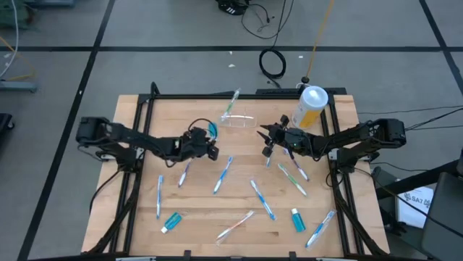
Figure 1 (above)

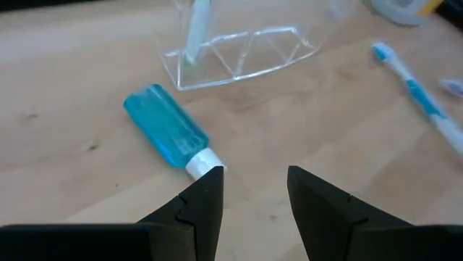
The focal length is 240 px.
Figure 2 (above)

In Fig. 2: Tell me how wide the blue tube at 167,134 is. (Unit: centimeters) 3.3cm.
